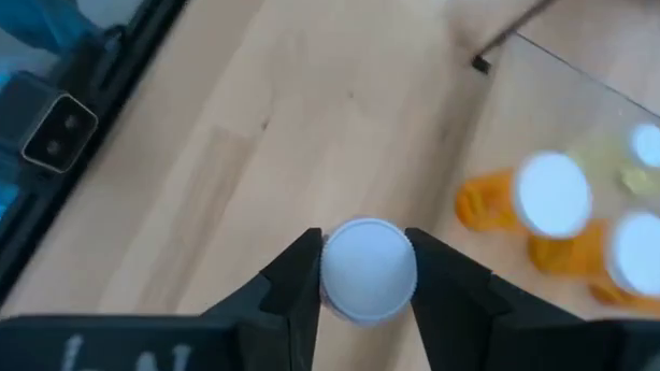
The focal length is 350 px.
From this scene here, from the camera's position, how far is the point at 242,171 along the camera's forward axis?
259mm

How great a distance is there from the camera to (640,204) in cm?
28.4

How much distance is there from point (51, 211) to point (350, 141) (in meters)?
0.216

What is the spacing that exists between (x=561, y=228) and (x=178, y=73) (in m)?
0.270

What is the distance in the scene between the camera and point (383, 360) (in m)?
0.260

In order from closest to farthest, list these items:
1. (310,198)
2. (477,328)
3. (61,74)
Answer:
1. (477,328)
2. (61,74)
3. (310,198)

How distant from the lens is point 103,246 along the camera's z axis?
23.1cm

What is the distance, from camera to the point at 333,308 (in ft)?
0.294

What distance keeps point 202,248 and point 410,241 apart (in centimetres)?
18.8

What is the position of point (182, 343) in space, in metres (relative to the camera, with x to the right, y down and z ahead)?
(-0.015, 0.016, 0.035)

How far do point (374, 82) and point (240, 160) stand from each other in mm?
130

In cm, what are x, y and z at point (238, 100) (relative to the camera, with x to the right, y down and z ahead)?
(-7.0, -6.5, 26.7)

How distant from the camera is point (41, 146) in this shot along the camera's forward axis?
19.3 cm

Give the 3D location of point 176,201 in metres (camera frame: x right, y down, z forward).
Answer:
(-0.108, 0.011, 0.246)

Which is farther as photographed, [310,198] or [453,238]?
[310,198]

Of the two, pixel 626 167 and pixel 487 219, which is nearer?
pixel 487 219

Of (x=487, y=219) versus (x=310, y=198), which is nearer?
(x=487, y=219)

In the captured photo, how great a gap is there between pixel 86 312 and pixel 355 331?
183 mm

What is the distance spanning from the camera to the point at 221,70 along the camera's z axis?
0.879 feet

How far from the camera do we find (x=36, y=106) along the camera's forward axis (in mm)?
185

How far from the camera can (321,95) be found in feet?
0.927

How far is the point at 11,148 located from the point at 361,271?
0.662 feet

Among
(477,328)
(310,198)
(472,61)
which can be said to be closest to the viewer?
(477,328)
